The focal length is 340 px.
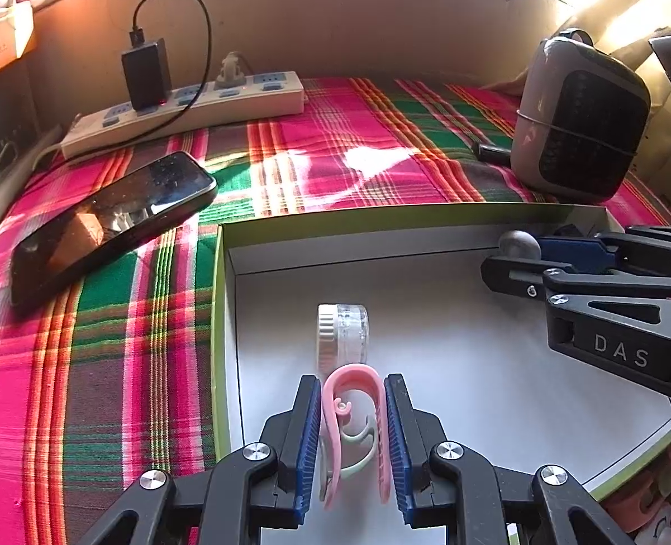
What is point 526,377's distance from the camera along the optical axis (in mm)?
139

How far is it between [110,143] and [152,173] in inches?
4.43

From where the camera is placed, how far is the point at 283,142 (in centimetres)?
26.5

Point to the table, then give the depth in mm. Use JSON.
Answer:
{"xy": [71, 365], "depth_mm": 132}

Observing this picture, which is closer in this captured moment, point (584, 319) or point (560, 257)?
point (584, 319)

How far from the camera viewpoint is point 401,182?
0.761 feet

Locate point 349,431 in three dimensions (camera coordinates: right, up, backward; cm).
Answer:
(0.5, -5.5, -11.1)

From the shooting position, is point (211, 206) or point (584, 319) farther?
point (211, 206)

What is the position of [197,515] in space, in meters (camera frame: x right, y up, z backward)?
(-0.032, -0.054, -0.059)

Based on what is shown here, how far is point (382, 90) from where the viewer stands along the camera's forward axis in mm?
371

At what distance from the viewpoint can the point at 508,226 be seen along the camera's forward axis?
0.589 feet

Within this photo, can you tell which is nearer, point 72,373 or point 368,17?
point 72,373

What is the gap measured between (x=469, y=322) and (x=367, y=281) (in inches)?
2.16

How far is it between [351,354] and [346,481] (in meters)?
0.048

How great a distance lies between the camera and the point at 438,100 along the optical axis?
36.8cm

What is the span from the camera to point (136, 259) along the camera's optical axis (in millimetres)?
178

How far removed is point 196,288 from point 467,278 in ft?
0.467

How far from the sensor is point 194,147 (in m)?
0.267
